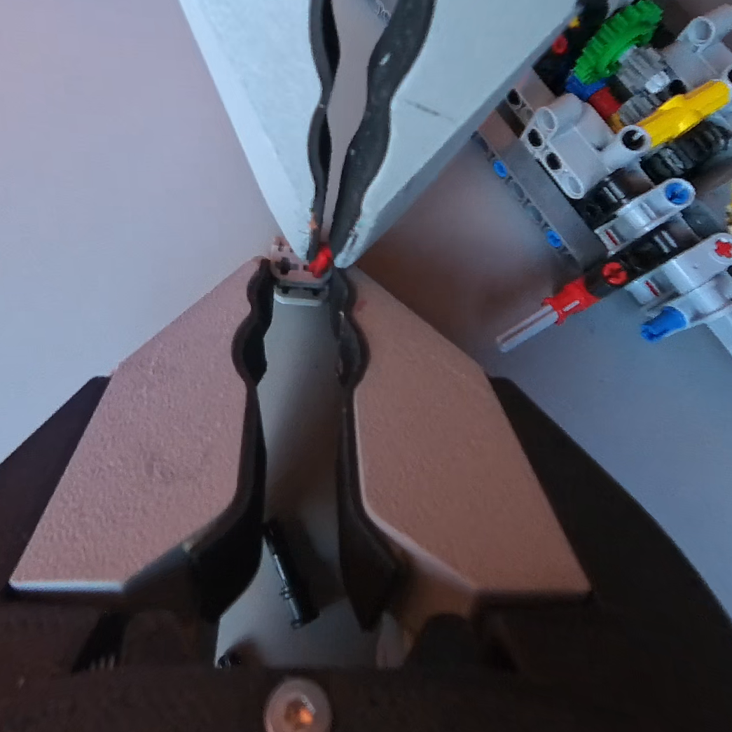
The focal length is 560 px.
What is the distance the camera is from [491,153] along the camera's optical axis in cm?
15.5

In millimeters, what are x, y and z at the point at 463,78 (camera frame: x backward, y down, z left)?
(-86, -45, -15)

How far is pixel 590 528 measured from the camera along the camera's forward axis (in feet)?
0.250

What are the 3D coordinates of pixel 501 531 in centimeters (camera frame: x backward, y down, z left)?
(-7.4, 2.0, -1.6)

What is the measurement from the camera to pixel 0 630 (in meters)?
0.059

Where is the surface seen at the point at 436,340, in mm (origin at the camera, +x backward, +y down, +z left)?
(-106, -5, -12)

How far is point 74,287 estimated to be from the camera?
14.4 cm

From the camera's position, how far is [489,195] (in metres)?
0.160

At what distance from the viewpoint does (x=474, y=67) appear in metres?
0.085

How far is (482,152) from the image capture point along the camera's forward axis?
0.162m

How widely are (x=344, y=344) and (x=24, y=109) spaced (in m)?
0.127

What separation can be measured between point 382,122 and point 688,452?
116mm

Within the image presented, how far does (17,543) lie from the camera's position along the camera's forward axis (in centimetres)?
6.6

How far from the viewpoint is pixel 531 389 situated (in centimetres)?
15.3
